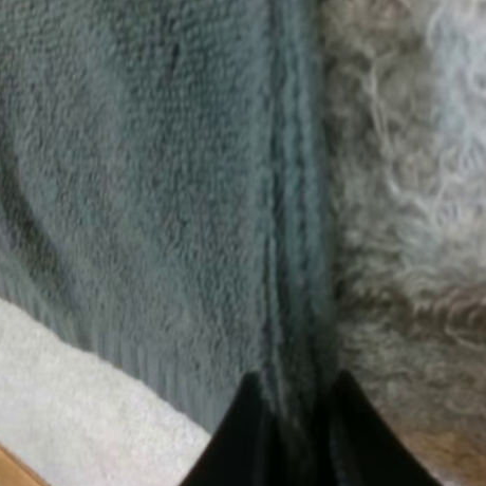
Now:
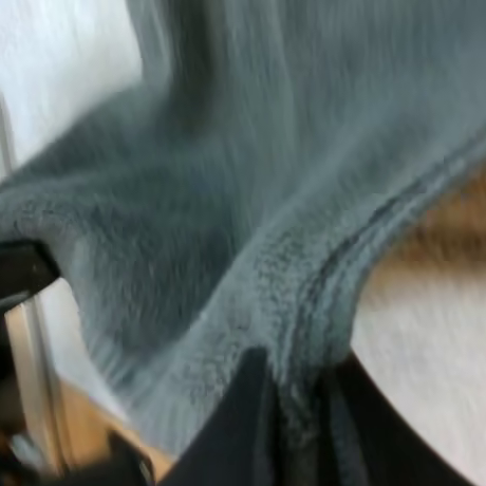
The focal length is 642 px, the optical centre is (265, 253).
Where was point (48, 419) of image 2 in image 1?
out of view
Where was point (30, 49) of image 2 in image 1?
out of view
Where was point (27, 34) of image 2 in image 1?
out of view
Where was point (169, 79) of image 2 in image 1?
out of view
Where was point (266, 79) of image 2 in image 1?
out of view
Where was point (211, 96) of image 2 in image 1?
out of view
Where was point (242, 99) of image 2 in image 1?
out of view
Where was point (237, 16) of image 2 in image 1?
out of view
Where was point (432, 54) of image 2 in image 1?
out of view
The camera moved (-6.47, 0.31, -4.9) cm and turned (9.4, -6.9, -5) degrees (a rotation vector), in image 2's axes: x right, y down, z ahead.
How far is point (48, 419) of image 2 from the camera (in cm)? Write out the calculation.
Same point in image 1: out of view, so can't triangulate
Estimated depth ≈ 62.4 cm
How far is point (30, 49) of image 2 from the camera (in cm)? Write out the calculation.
Same point in image 1: out of view, so can't triangulate
Estimated depth ≈ 48.9 cm
